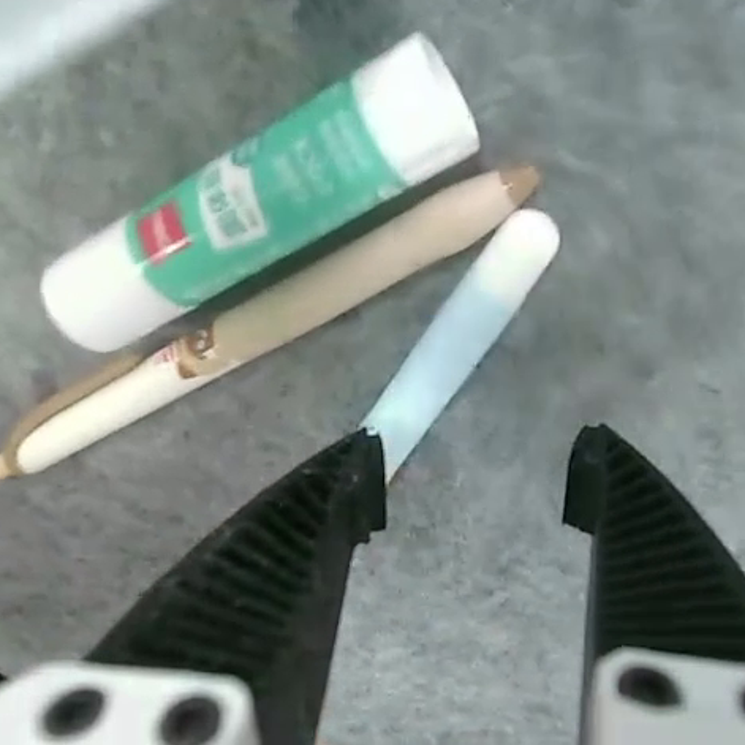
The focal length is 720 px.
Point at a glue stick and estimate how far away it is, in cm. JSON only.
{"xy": [393, 124], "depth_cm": 10.6}
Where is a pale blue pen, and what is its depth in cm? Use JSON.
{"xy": [513, 261], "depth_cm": 12.5}
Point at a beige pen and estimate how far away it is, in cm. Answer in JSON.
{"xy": [446, 225], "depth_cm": 12.3}
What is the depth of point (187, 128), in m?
0.12
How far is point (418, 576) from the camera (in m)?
0.18
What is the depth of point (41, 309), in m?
0.15
